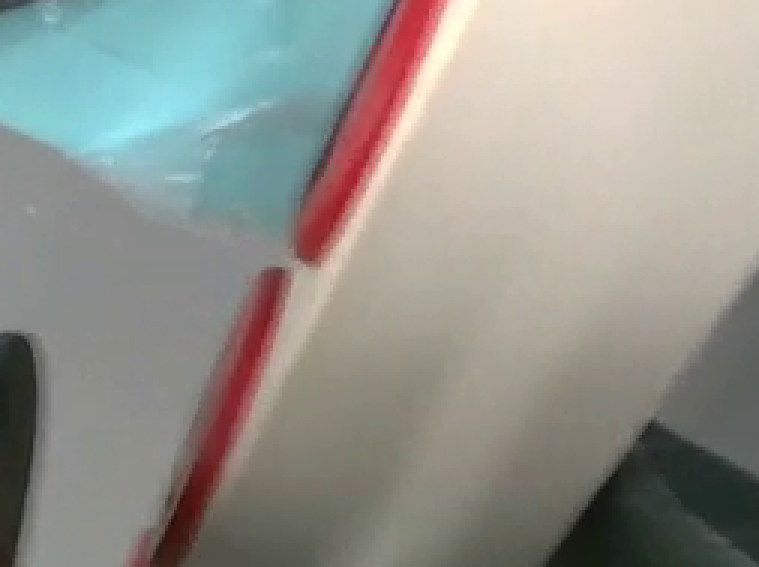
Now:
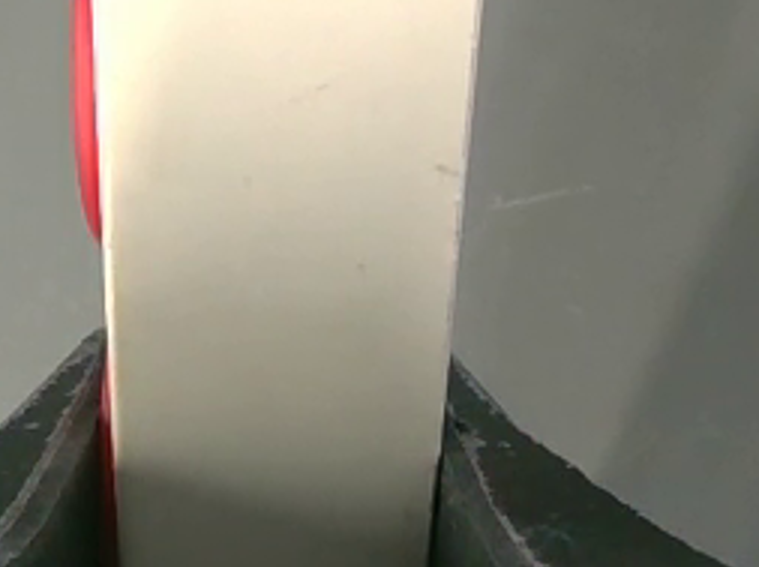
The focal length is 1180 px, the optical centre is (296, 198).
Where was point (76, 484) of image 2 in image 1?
on the gripper
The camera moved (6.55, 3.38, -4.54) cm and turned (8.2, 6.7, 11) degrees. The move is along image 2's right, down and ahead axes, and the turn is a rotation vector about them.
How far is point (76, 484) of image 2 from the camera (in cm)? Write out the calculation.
In image 1: it moves with the camera, so can't triangulate
Depth by eye ≈ 9.9 cm
